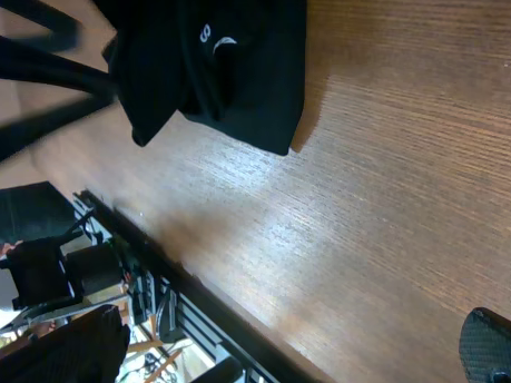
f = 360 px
Q1. how much left or right till im lined up with the black garment at column 205, row 52
Use centimeters.
A1. left by 5.7

Q2. How far in front of the end effector tip, along its axis, is the black garment at column 205, row 52, in centimeters? Just the number.
A2. 17.6

